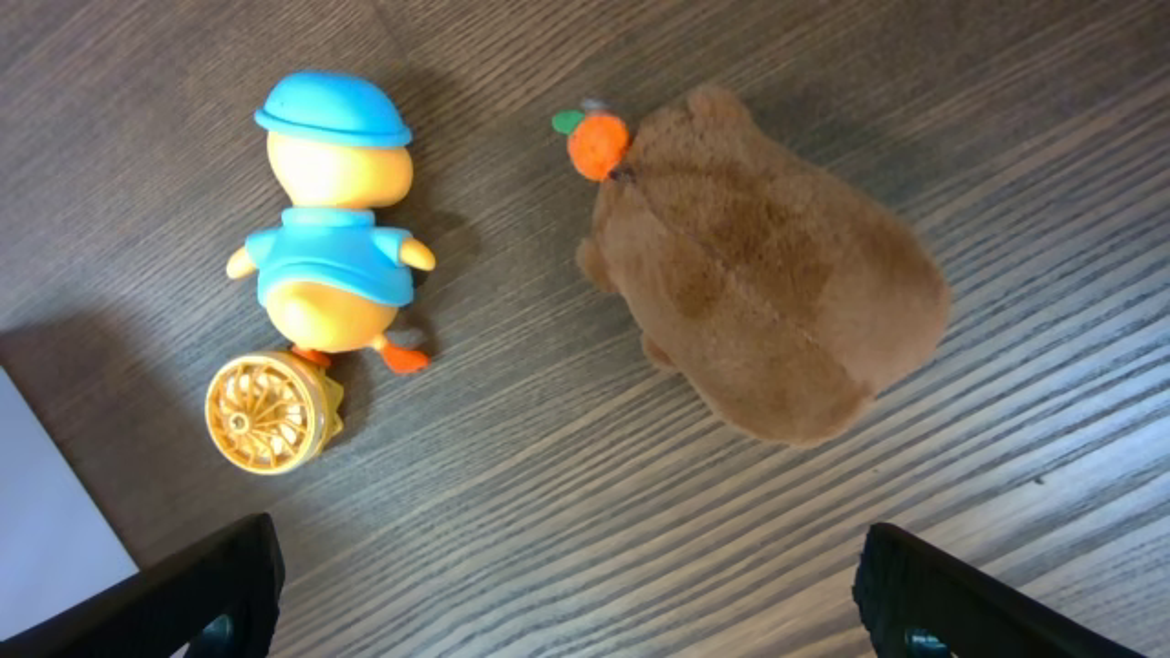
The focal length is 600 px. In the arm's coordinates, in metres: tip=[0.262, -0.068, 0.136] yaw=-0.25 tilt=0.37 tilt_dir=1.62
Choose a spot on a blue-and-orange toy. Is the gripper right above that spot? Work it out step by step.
Blue-and-orange toy: at (331, 262)
Where the gripper would land: (622, 387)
Offset right in the picture ~ -0.100 m
Offset up in the picture ~ 0.049 m
Picture right, in the arm's axes = (cos(yaw), sin(yaw)) = (cos(-0.25), sin(-0.25)) = (0.969, -0.247)
Picture up, in the arm's axes = (-sin(yaw), cos(yaw)) = (0.247, 0.969)
Move = offset right * picture right + offset up * picture up = -0.100 * (0.969, -0.247) + 0.049 * (0.247, 0.969) = (-0.085, 0.072) m
New position = tip + move = (0.262, -0.068) + (-0.085, 0.072) = (0.177, 0.004) m
Distance to move = sqrt((-0.085)**2 + 0.072**2) = 0.111 m
Lined up (within 0.02 m)? 0.111 >= 0.02, so no
